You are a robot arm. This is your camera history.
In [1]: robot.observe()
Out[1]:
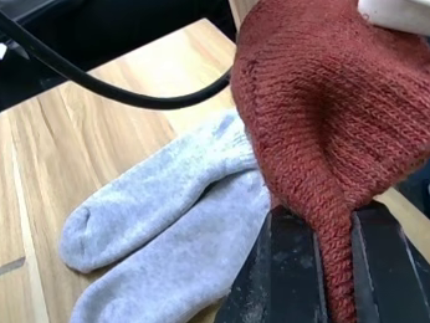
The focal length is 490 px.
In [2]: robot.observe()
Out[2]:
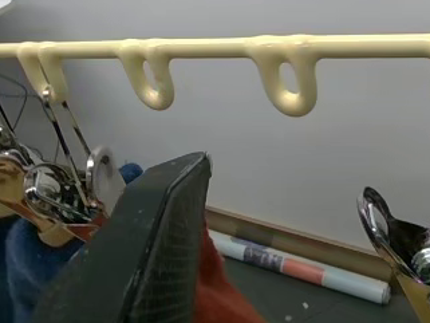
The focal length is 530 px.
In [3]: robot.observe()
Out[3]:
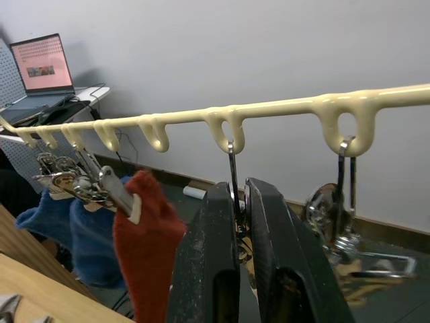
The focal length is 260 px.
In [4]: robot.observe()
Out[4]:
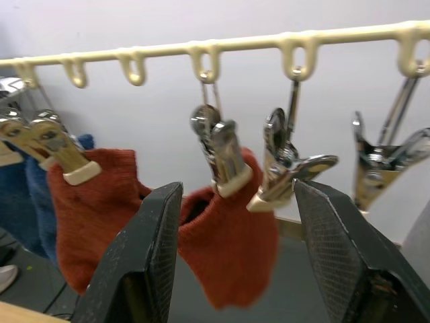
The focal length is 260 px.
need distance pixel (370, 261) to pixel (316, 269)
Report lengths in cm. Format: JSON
{"estimate_cm": 2.9}
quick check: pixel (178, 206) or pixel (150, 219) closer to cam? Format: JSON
{"estimate": "pixel (150, 219)"}
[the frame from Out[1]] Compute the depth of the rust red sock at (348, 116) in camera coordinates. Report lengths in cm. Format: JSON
{"estimate_cm": 8.3}
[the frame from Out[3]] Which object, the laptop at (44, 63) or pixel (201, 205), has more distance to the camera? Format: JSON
{"estimate": "laptop at (44, 63)"}
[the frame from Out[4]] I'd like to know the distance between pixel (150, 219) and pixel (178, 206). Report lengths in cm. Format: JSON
{"estimate_cm": 2.4}
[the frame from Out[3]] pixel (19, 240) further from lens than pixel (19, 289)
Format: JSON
{"estimate": true}
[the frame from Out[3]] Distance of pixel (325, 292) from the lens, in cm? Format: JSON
{"estimate_cm": 5.9}
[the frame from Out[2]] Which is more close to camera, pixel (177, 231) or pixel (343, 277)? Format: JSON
{"estimate": "pixel (177, 231)"}
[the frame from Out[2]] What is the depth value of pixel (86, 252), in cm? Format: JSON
{"estimate_cm": 7.6}
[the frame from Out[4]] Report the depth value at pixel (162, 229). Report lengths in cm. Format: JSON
{"estimate_cm": 7.4}
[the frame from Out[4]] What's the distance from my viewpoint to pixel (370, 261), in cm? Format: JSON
{"estimate_cm": 6.1}
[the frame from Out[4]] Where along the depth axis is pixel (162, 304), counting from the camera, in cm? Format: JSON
{"estimate_cm": 6.9}
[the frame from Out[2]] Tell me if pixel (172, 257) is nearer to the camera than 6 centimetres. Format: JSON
{"estimate": false}
